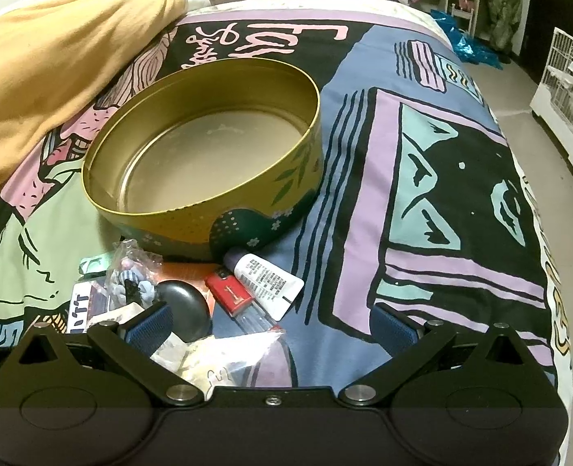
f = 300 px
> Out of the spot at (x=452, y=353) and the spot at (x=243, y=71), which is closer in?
spot at (x=452, y=353)
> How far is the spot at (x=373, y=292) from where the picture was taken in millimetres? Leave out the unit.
239
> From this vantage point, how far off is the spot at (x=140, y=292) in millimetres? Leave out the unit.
207
